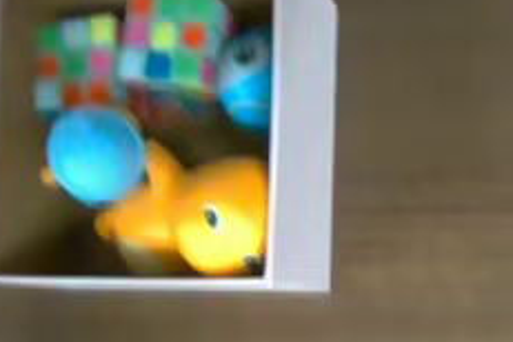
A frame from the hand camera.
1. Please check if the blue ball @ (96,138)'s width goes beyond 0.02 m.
yes
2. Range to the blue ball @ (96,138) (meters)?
0.407 m
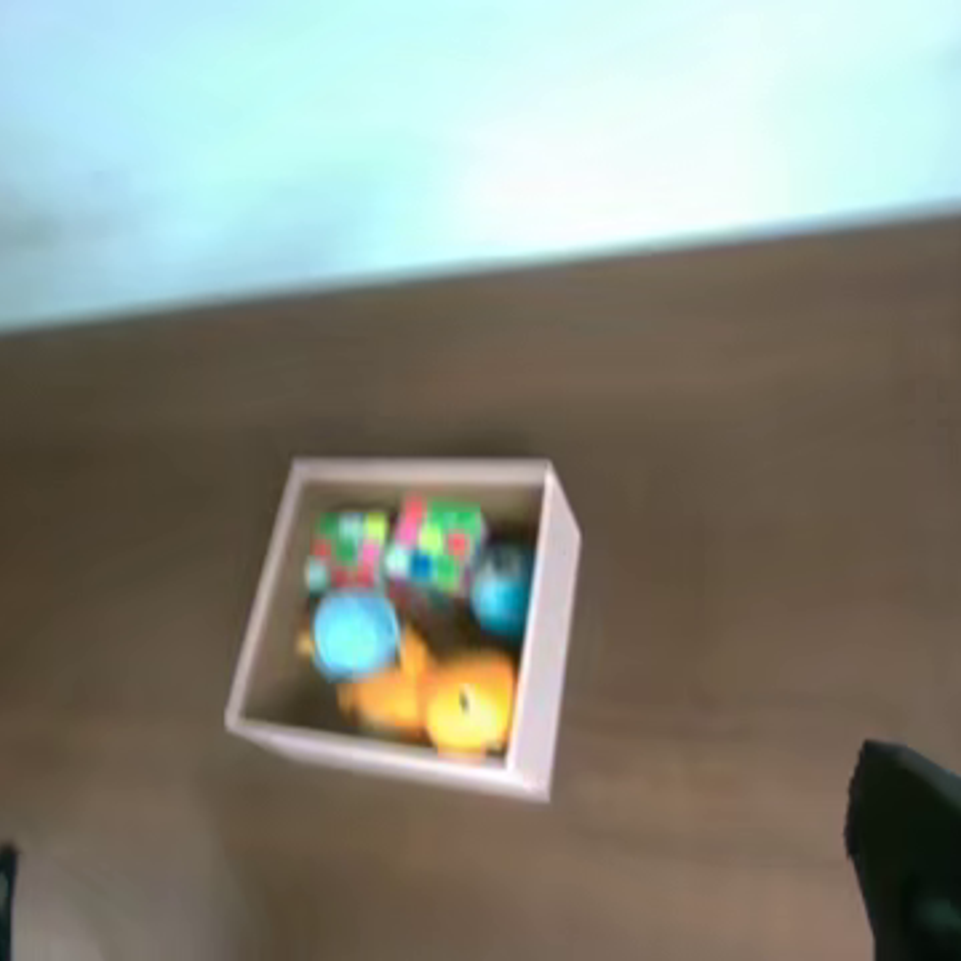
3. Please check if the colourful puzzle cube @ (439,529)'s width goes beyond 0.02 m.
yes
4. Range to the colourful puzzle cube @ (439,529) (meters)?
0.604 m
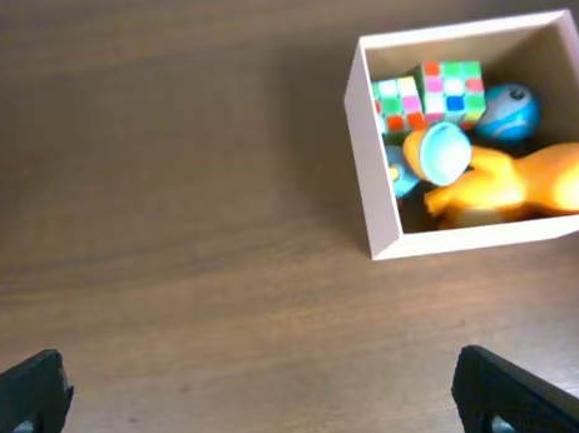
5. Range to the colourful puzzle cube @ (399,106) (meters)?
0.389 m
